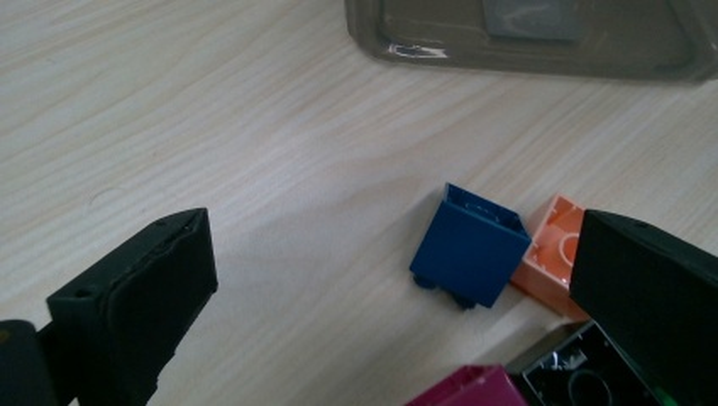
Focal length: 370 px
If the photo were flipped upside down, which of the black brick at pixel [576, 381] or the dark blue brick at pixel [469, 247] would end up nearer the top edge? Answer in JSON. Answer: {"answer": "the black brick"}
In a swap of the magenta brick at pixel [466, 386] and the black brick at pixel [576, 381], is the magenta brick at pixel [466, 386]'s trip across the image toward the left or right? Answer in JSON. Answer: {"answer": "right"}
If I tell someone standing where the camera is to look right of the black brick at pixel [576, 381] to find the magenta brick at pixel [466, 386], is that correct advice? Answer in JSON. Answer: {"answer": "no"}
